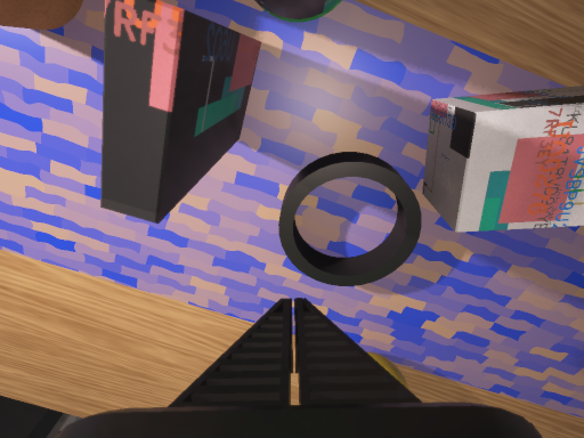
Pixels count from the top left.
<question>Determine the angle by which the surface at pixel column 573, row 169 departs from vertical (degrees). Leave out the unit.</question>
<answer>90</answer>
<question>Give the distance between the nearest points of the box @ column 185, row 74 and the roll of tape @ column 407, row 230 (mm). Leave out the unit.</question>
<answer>46</answer>
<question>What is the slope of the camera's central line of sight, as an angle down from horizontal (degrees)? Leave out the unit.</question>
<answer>63</answer>
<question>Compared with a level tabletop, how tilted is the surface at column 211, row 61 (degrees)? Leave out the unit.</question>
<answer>90</answer>
